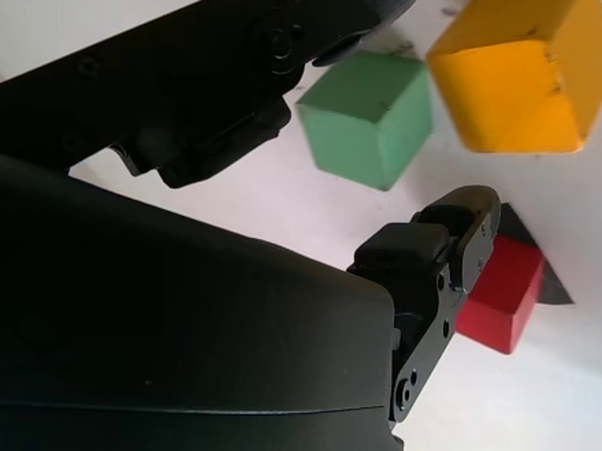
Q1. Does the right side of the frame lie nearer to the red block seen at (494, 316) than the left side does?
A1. Yes

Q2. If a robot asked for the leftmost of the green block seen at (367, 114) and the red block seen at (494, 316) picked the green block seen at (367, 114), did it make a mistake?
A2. No

